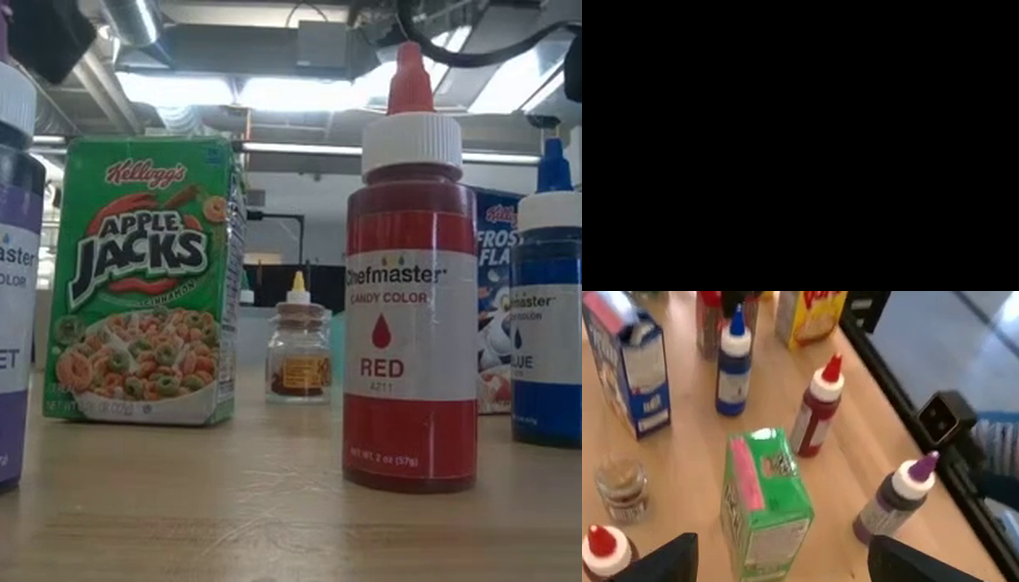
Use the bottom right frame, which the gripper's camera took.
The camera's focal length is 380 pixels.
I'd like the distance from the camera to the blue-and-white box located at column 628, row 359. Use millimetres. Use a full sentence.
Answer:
Measured from the camera, the blue-and-white box located at column 628, row 359 is 298 millimeters away.
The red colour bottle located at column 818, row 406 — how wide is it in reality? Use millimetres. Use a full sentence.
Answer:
In reality, the red colour bottle located at column 818, row 406 is 33 millimeters wide.
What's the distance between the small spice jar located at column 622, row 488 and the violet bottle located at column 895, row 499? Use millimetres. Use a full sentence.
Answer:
The distance separating the small spice jar located at column 622, row 488 and the violet bottle located at column 895, row 499 is roughly 214 millimeters.
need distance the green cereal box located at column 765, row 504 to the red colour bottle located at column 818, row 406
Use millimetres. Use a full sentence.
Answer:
The distance of the green cereal box located at column 765, row 504 from the red colour bottle located at column 818, row 406 is about 152 millimeters.
